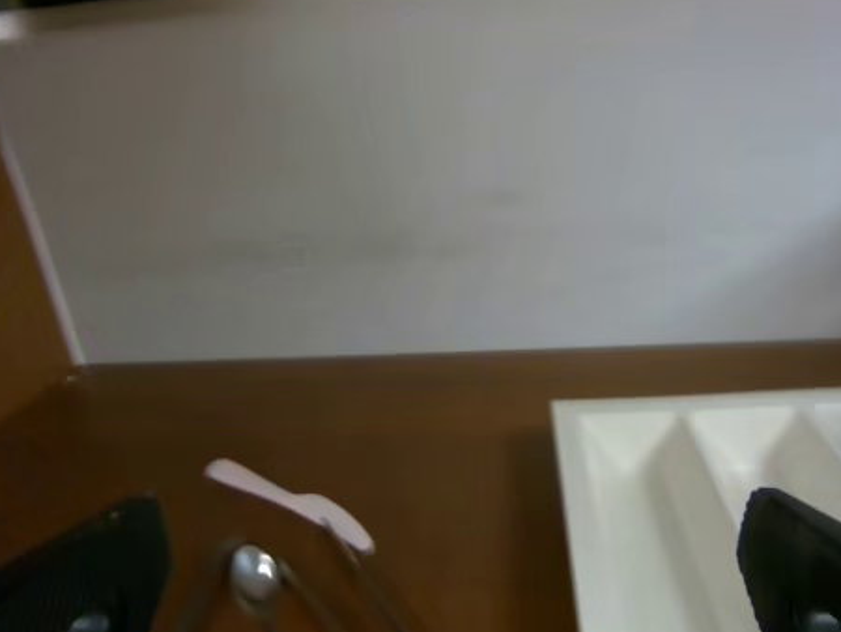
The spoon located at (255,573): does the gripper go up or down in its camera picture to point straight at it?
1. up 2. down
2
what depth is the spoon located at (255,573) at
1. 0.55 m 2. 0.37 m
2
The spoon located at (255,573), relative to the gripper: left side or right side?
1. right 2. left
2
